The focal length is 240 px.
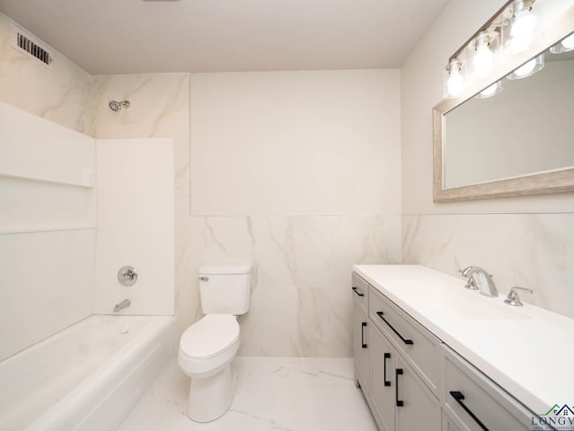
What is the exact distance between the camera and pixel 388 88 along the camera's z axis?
1996 millimetres

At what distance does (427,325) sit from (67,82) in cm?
270

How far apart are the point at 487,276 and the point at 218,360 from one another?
4.56ft

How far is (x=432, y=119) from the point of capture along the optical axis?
1.57 m

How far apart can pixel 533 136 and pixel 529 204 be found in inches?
10.1

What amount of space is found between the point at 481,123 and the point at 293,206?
125 centimetres

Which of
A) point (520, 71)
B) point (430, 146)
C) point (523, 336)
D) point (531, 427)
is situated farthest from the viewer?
point (430, 146)

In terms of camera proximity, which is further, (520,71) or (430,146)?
(430,146)

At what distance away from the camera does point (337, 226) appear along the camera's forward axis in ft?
6.54

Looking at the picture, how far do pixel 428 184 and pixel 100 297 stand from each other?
2632mm

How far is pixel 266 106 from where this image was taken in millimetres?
1990

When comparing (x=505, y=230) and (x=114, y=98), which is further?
(x=114, y=98)

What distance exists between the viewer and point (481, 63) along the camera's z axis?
1125 millimetres

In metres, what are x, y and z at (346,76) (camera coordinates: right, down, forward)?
(0.48, -1.14, 1.99)

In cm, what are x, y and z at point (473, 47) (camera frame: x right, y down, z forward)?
(89, -80, 120)

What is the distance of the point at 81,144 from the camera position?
1786mm

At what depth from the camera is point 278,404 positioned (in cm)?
153

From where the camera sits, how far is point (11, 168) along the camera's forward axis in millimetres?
1298

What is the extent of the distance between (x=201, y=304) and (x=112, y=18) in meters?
2.00

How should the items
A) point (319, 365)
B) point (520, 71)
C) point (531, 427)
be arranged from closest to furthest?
point (531, 427) < point (520, 71) < point (319, 365)

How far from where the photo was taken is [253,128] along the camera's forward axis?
1.99 m

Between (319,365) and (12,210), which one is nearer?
(12,210)

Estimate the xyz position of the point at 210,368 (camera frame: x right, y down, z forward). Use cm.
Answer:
(-42, 84, 130)
